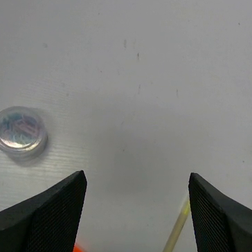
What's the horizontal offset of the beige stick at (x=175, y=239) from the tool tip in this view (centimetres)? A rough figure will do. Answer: right by 5
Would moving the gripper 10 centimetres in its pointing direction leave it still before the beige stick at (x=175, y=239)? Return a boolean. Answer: False
